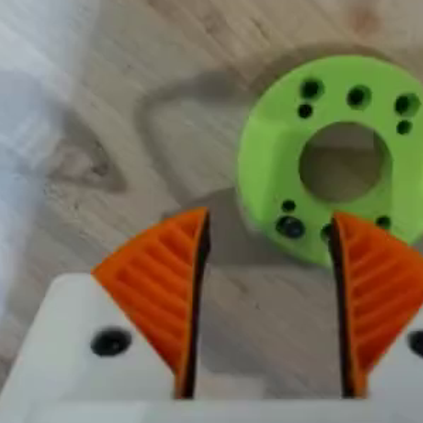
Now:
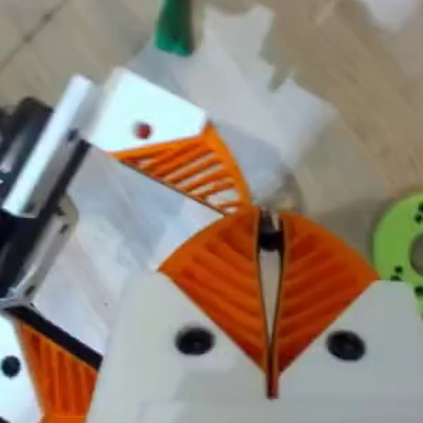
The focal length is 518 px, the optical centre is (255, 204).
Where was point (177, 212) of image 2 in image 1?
out of view
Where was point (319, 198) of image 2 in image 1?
[128, 138]
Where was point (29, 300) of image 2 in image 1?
out of view
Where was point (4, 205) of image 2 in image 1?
out of view
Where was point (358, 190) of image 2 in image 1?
[188, 103]
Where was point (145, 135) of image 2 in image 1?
out of view
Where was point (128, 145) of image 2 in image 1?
out of view
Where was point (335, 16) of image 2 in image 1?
out of view
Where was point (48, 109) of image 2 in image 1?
out of view
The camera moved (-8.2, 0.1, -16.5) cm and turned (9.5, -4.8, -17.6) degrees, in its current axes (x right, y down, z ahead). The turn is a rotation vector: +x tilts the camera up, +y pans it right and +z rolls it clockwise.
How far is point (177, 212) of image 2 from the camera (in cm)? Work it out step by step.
Same point in image 1: out of view, so can't triangulate
Depth ≈ 43.0 cm
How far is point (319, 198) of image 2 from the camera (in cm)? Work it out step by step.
Same point in image 1: (128, 138)
Lens distortion: small
With the camera's turn undone = (128, 138) rotated by (-9.5, 4.8, 17.6) degrees = (186, 196)
Shift in x = 186 - 319 = -133 px
Pixels from centre = 186 - 255 = -69 px
Depth = (focal length × move right - pixels from centre × move ahead) / shift = (518 × (-8.2) - (-69) × (-16.5)) / (-133) = (-4247.6 - 1138.5) / (-133) = -5386.1 / (-133) = 40.5 cm
